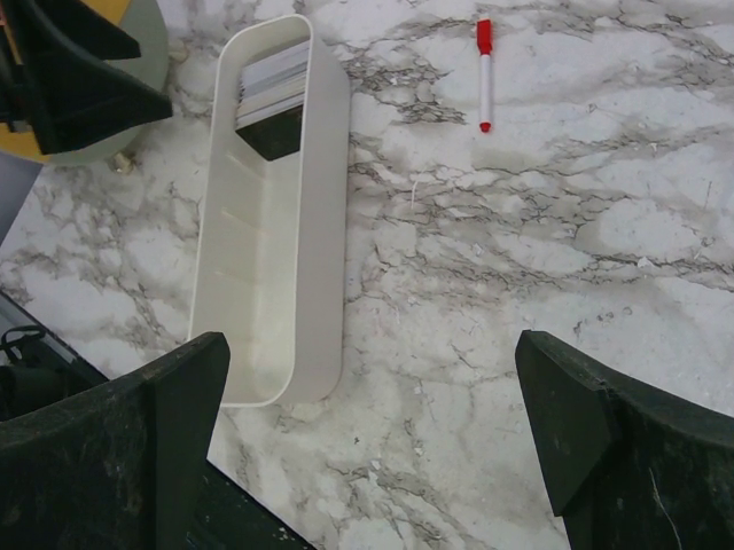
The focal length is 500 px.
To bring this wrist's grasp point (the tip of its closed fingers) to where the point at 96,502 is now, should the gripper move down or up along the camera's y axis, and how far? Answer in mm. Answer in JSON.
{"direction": "down", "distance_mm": 19}

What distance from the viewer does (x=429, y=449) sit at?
14.94 inches

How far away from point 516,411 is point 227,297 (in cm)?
26.0

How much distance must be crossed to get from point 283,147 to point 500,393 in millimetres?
309

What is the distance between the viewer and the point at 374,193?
1.496 feet

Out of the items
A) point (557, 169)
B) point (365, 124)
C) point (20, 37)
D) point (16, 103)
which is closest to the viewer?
point (20, 37)

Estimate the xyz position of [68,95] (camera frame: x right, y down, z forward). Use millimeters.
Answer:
(-177, -107, 304)

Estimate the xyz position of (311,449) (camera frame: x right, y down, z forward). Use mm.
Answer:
(-46, 148, 422)

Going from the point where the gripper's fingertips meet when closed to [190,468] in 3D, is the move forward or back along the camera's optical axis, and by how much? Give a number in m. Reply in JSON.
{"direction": "back", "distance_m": 0.027}

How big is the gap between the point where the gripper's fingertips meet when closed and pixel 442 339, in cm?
25.5

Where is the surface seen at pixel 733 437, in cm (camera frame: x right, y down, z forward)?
(5.2, 2.3, 6.6)

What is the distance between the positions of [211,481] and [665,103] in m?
0.495

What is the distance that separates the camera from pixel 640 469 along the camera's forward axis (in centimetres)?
7.6

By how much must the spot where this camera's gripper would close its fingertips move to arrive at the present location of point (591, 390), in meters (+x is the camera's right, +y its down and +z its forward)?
(0.042, 0.003, -0.054)

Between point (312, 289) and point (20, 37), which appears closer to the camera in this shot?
point (20, 37)

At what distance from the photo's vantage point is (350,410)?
41.5 cm

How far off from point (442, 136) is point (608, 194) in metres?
0.150

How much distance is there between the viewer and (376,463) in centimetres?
39.5

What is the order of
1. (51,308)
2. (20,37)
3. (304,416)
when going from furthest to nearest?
(51,308) → (304,416) → (20,37)

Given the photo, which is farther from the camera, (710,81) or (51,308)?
(51,308)

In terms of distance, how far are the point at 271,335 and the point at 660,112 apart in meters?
0.374

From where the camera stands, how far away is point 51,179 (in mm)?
679

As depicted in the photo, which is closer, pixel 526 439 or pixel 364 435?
pixel 526 439

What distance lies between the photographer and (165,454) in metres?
0.109

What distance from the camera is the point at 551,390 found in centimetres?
11.9

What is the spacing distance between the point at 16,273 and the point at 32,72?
473 millimetres

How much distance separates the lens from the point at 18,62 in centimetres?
27.8
